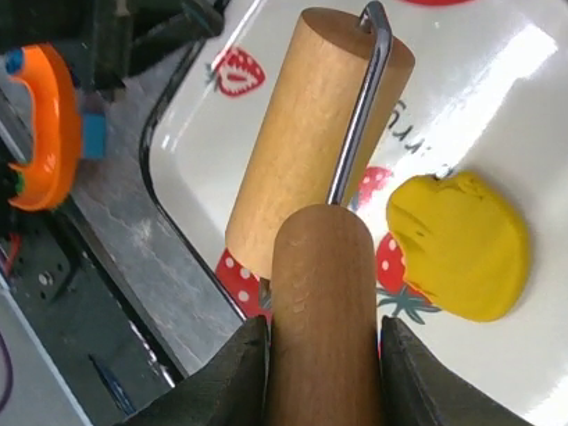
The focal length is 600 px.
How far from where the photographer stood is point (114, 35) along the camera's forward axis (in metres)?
0.292

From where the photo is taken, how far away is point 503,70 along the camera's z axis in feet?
0.953

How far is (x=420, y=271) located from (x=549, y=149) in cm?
9.3

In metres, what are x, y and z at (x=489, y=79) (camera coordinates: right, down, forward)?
(0.102, -0.066, 0.295)

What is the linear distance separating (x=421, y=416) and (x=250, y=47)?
32.9 centimetres

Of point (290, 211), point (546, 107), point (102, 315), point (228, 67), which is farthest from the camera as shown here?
point (102, 315)

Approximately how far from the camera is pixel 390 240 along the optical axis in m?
0.337

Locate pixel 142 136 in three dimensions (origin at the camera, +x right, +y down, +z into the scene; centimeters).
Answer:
(-9.6, -5.2, 42.8)

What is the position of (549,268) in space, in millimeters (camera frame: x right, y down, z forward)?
(132, 27, 286)

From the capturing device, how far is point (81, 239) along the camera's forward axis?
51.4cm

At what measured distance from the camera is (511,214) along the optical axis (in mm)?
289

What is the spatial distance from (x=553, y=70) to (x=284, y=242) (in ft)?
0.624

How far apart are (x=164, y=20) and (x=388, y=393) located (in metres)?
0.277

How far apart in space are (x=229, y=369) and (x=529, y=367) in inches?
9.53

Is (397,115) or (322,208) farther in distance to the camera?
(397,115)

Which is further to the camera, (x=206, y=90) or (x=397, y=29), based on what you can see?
(x=206, y=90)

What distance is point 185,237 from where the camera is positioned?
1.372 ft

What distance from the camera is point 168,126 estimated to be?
16.69 inches

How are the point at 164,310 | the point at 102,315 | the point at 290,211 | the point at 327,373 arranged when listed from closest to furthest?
the point at 327,373
the point at 290,211
the point at 164,310
the point at 102,315

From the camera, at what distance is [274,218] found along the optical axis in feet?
0.709

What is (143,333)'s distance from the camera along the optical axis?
1.573 ft

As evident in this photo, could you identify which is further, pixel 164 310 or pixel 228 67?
pixel 164 310

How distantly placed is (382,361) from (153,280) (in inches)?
14.50
